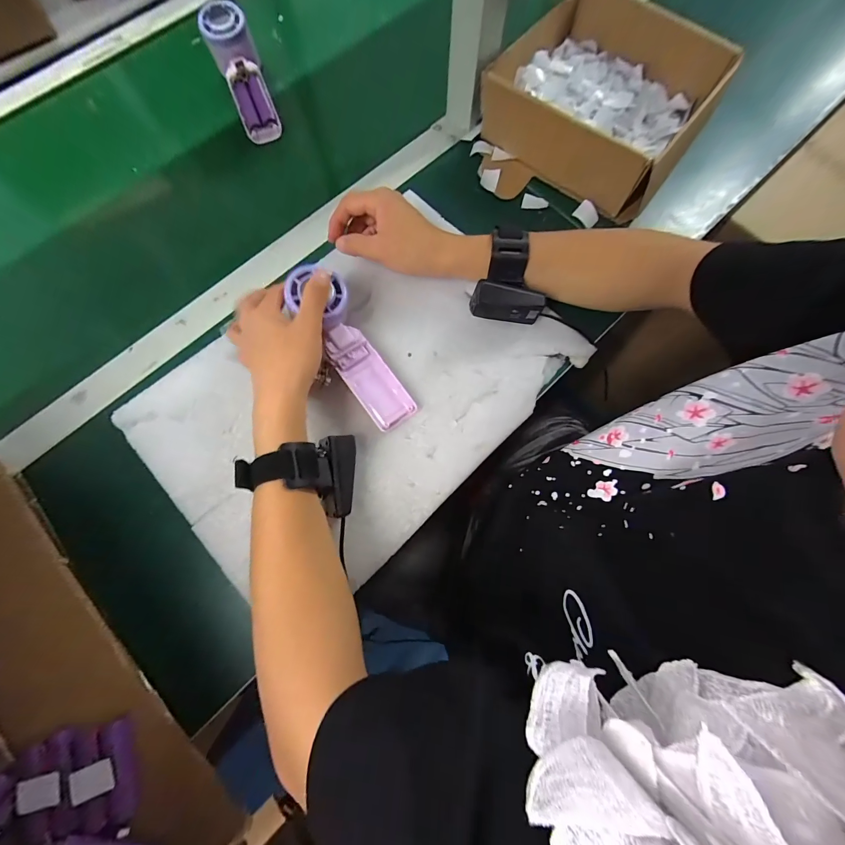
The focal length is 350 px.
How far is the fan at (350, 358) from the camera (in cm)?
34.0
